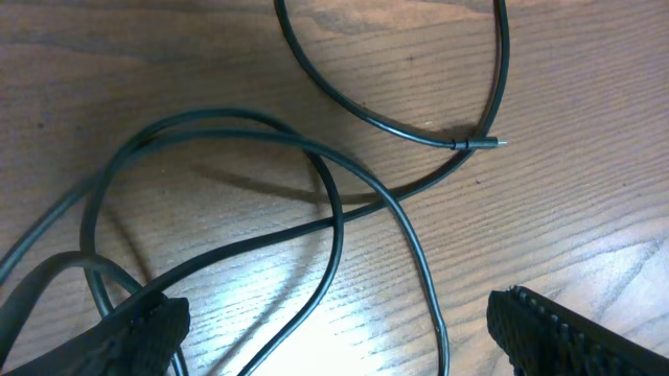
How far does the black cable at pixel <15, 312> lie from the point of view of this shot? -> 12.8 cm
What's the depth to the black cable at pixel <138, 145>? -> 14.1 cm
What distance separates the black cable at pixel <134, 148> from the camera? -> 14.1 cm
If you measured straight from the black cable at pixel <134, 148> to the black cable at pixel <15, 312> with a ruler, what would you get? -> 7.6 cm
